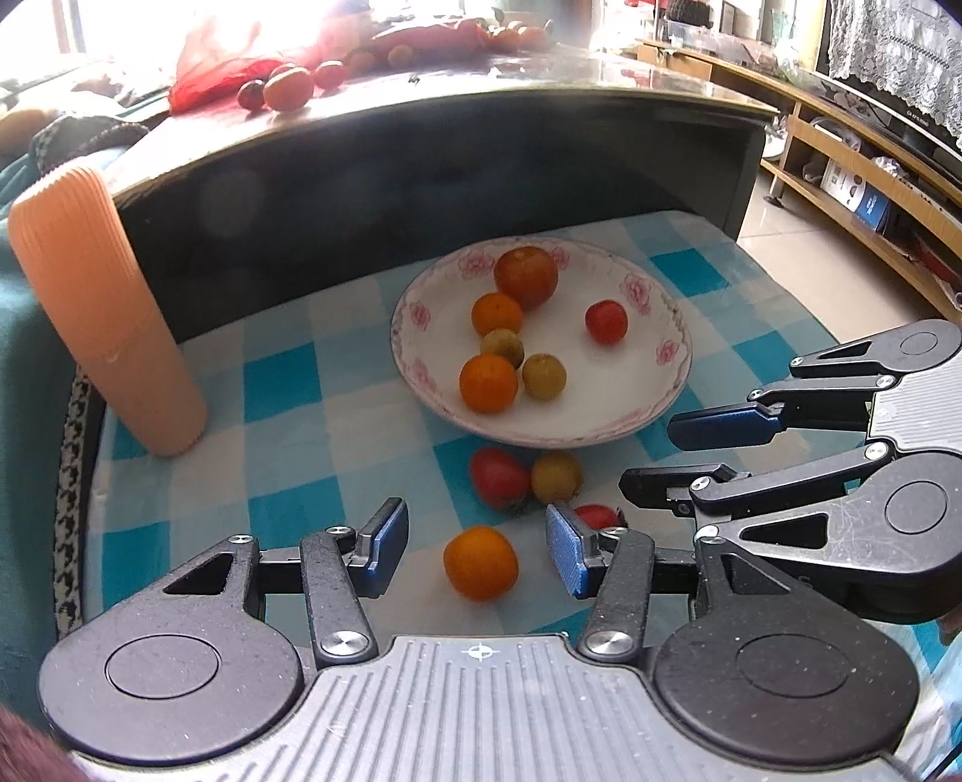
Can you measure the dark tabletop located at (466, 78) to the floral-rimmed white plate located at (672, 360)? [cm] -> about 25.8 cm
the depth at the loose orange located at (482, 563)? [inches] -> about 7.2 in
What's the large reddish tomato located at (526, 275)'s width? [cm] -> about 4.2 cm
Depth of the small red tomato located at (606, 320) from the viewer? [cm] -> about 27.1 cm
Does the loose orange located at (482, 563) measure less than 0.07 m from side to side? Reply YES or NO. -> YES
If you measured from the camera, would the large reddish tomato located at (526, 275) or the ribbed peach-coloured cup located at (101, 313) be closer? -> the ribbed peach-coloured cup
